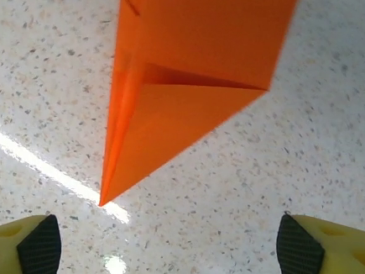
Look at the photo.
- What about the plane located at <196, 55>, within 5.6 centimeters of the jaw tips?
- no
